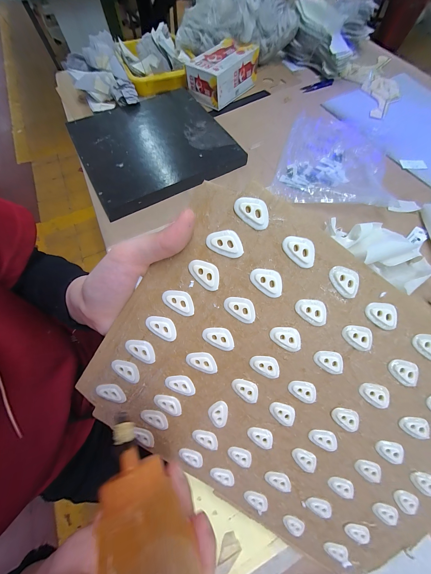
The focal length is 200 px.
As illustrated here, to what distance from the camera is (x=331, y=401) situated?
0.17 meters

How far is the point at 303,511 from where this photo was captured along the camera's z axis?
0.19 metres

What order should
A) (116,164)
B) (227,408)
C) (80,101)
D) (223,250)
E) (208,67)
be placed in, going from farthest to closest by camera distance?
(80,101) > (208,67) > (116,164) > (227,408) > (223,250)

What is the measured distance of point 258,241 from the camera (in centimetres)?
14.2

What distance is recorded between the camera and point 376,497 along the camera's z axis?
0.18 m

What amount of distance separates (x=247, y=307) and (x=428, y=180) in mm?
539

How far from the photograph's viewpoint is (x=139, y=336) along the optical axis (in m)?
0.16

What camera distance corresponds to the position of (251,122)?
0.52 metres

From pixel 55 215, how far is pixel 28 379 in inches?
58.89

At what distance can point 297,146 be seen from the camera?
1.430ft

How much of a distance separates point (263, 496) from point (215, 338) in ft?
0.55

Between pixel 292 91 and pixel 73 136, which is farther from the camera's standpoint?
pixel 292 91

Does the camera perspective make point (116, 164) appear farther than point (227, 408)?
Yes

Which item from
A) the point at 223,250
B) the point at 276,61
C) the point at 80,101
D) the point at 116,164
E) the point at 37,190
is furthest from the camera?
the point at 37,190

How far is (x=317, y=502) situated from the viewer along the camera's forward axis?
18.4 centimetres

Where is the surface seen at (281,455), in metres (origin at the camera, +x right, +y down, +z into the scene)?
(0.059, 0.151, 0.179)

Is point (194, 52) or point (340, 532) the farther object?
point (194, 52)

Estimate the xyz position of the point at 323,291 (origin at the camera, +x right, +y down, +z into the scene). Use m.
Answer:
(0.079, 0.003, 0.147)

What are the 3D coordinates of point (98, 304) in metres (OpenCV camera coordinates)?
(-0.087, 0.013, 0.149)

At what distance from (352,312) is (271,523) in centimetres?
21.9

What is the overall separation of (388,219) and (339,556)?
0.47 metres

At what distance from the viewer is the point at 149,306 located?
0.16m

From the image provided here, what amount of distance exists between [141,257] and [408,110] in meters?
0.74
